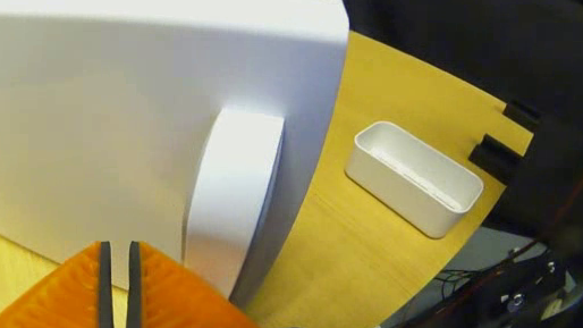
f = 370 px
Q1. How far from the camera would you say pixel <192, 87> is? Reply in plain English.
A1. Relative to the camera, pixel <192, 87> sits at a depth of 11.1 centimetres.

Q2. Please estimate how far pixel <191, 240> lies from pixel <389, 279>. Reply in plain English.
A2. Pixel <191, 240> and pixel <389, 279> are 23.7 centimetres apart.

Q3. What is the true 3D distance from pixel <192, 87> to pixel <64, 150>? Reply in plain English.
A3. Going straight from pixel <192, 87> to pixel <64, 150> covers 7.6 centimetres.

Q4. Along the viewing direction, how far away is pixel <304, 51>? Reply in plain English.
A4. From where the picture was taken, pixel <304, 51> is about 10.2 centimetres away.

Q5. Would you say pixel <191, 240> lies more than 8 centimetres from where the camera is?
A5. yes

Q6. Please give distance of pixel <119, 201> from pixel <304, 51>. Reply in plain English.
A6. The real-world distance between pixel <119, 201> and pixel <304, 51> is approximately 11.5 centimetres.

